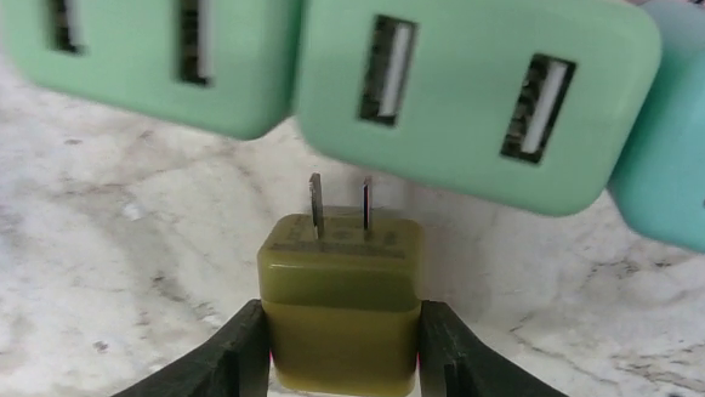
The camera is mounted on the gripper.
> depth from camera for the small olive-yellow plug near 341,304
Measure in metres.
0.130 metres
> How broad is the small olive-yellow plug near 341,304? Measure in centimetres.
3.9 centimetres
